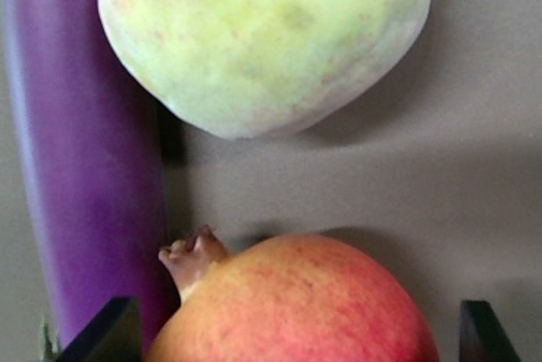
**Question:** Can you tell me the distance from the gripper's fingers to the red fruit near x=297, y=349?
**Answer:** 1.8 inches

